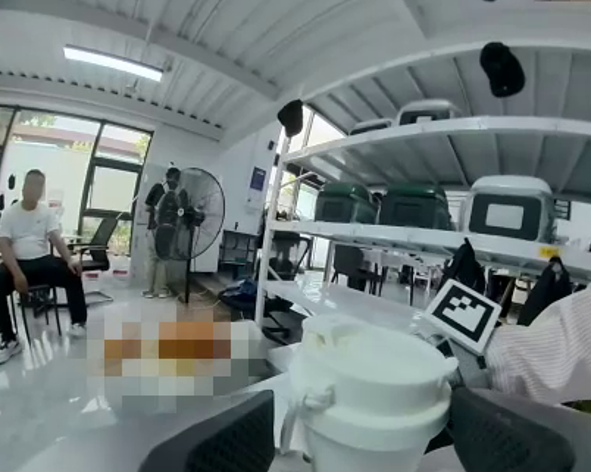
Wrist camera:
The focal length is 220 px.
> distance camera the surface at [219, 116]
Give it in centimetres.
Roughly 387.9 centimetres.
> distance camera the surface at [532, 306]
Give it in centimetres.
Roughly 31.8 centimetres.
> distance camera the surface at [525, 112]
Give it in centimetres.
Roughly 74.6 centimetres.
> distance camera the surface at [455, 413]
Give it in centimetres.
Roughly 5.3 centimetres.
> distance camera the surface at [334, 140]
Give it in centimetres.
Roughly 110.1 centimetres.
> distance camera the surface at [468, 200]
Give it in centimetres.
Roughly 62.8 centimetres.
